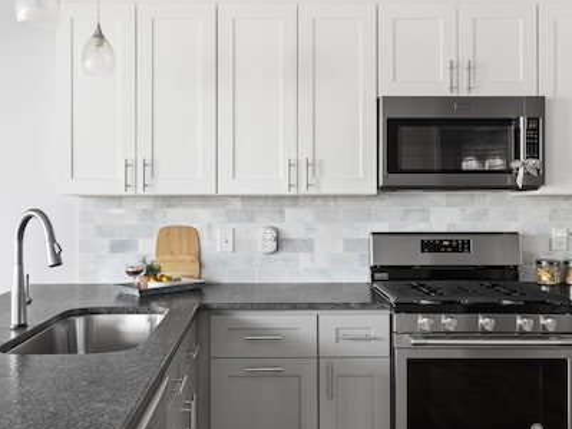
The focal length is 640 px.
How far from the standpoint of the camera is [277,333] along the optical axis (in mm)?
2692

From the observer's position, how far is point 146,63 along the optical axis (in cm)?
305

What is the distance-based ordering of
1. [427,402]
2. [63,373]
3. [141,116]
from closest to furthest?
1. [63,373]
2. [427,402]
3. [141,116]

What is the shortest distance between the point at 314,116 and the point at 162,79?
726 mm

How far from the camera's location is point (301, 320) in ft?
8.81

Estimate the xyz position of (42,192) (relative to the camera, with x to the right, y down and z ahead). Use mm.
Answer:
(-1274, -109, 3449)

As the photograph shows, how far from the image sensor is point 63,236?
343cm

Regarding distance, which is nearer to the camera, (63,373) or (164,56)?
(63,373)

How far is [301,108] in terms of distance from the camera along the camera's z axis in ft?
9.93

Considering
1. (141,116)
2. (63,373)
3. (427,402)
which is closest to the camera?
(63,373)

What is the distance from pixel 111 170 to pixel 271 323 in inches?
42.2

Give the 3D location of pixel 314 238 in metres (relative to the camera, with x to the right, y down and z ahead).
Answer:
(0.15, 0.13, 3.33)

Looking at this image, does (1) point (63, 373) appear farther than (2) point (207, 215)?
No

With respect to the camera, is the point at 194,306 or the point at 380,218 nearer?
the point at 194,306

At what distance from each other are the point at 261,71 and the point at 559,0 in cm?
143

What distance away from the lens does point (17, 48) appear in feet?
11.3

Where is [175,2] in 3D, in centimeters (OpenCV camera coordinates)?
(-51, -98, 306)

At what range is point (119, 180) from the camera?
3065mm

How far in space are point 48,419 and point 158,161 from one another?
6.51ft

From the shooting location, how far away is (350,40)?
3024 mm

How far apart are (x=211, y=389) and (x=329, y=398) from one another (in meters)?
0.50

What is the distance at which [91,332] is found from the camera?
8.54ft

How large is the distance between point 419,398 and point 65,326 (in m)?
1.42
